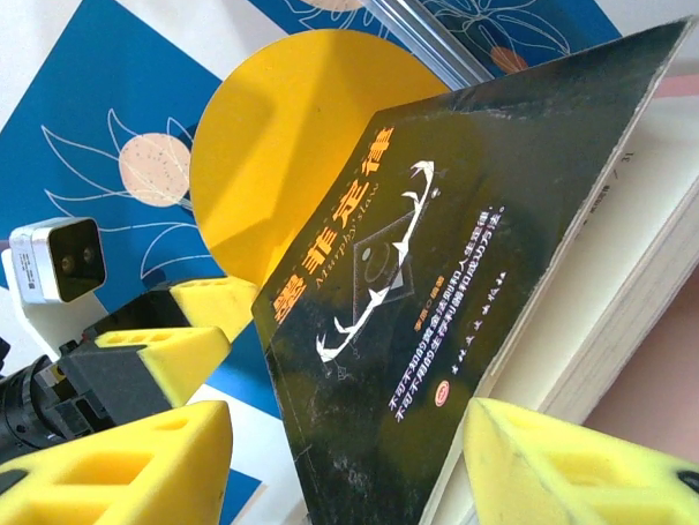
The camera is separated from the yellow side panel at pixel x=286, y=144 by 294 mm.
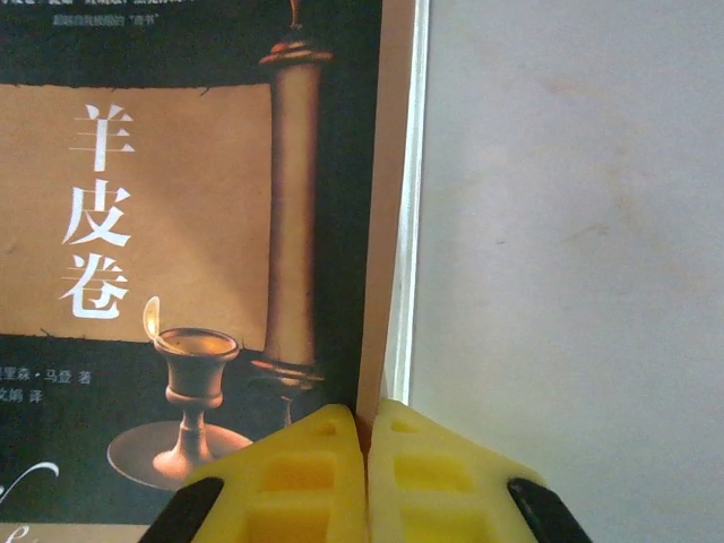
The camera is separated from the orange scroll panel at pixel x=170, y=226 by 91 mm.
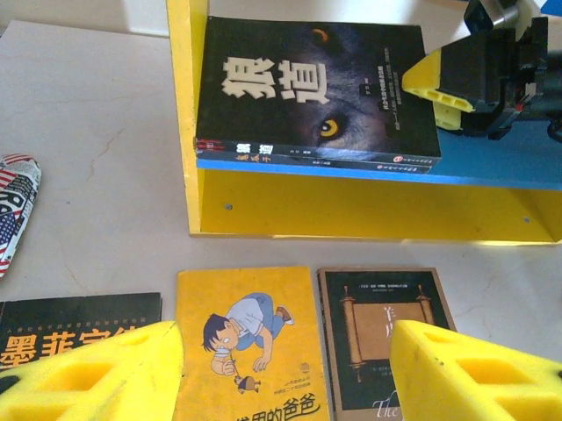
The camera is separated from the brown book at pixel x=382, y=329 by 367 mm.
